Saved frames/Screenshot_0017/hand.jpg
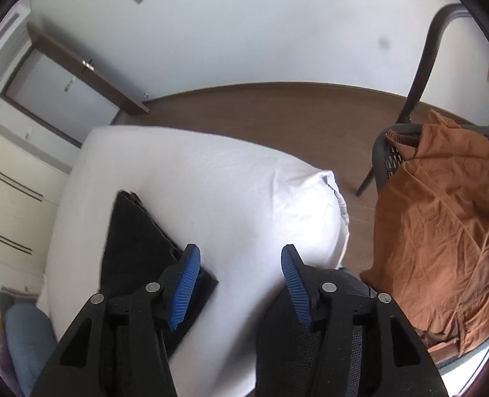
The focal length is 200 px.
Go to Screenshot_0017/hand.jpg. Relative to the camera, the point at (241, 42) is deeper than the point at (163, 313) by 85.9 cm.
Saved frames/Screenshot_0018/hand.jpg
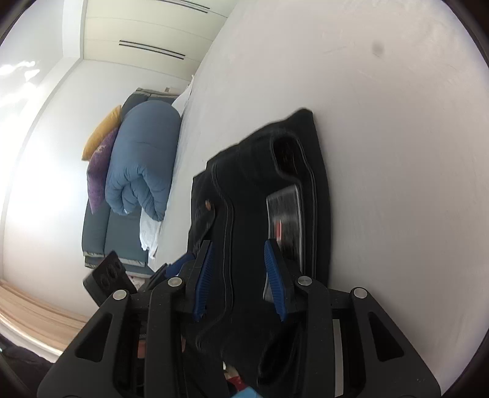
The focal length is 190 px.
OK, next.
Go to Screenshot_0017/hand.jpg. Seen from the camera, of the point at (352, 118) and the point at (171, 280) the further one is the point at (352, 118).
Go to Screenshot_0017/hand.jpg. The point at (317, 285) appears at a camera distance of 7.4 cm.
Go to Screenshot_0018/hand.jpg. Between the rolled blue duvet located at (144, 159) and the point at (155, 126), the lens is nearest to the rolled blue duvet located at (144, 159).
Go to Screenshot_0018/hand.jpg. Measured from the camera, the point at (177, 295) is 6.9 cm away.
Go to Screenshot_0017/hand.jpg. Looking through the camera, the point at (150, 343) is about 4.4 cm away.
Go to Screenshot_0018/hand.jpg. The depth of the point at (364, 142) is 10.0 cm.
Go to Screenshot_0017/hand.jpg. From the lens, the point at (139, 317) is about 5.4 cm away.
